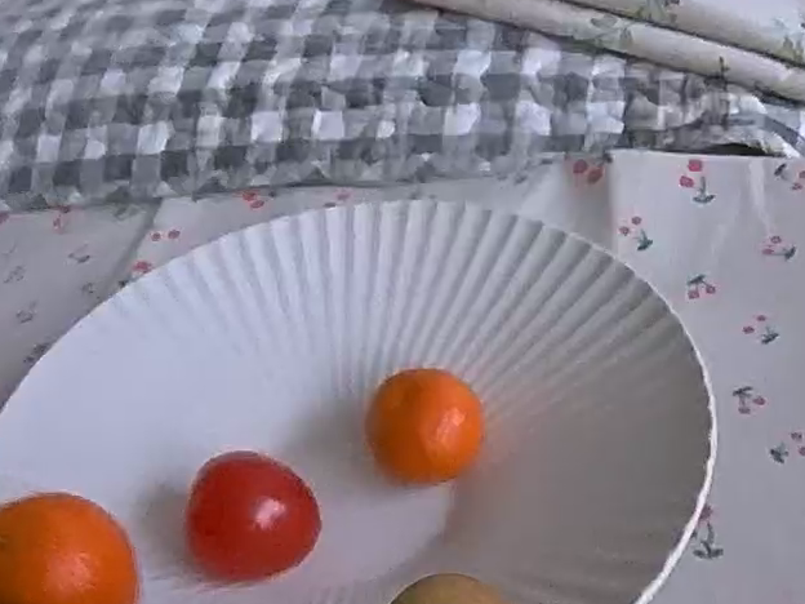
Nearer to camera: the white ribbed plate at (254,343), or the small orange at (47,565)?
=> The small orange is closest.
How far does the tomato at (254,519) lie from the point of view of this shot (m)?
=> Depth: 0.253 metres.
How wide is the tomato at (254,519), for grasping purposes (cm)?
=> About 3.7 centimetres.
